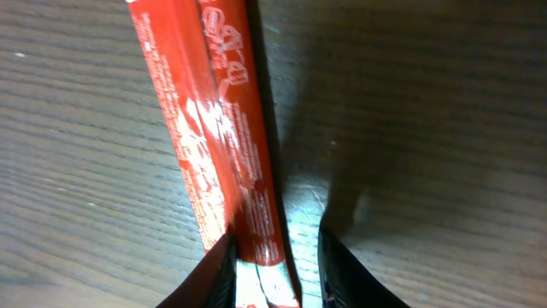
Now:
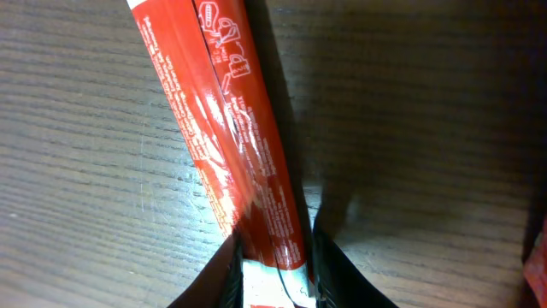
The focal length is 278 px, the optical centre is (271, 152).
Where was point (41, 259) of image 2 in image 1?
[116, 253]
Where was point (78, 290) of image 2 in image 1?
[153, 286]
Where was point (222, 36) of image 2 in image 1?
moved
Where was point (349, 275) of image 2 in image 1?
on the gripper
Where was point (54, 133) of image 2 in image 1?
[155, 113]
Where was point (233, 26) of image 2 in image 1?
moved
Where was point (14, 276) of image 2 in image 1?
[83, 269]
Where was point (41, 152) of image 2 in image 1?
[135, 134]
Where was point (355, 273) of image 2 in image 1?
on the gripper
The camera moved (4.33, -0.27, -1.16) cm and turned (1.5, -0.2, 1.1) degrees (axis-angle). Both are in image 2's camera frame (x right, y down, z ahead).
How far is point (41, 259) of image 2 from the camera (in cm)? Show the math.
In image 1: (116, 253)
Lens distortion: small
Corrected for the turn = (116, 253) rotated by (-1.5, 0.2, -1.1) degrees = (118, 264)
Parallax in x = 118 - 41 = 77 px
Pixels from centre = 118 - 271 = -153 px
Depth = (focal length · move right - pixels from centre · move ahead) / parallax = (278 · 4.33 - (-153) · (-1.16)) / 77 = (1203.74 - 177.48) / 77 = 1026.26 / 77 = 13.3 cm
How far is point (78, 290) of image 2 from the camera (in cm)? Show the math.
In image 1: (153, 286)
Lens distortion: small
Corrected for the turn = (153, 286) rotated by (-1.5, 0.2, -1.1) degrees = (155, 297)
Parallax in x = 155 - 78 = 77 px
Pixels from centre = 155 - 271 = -116 px
Depth = (focal length · move right - pixels from centre · move ahead) / parallax = (278 · 4.33 - (-116) · (-1.16)) / 77 = (1203.74 - 134.56) / 77 = 1069.18 / 77 = 13.9 cm
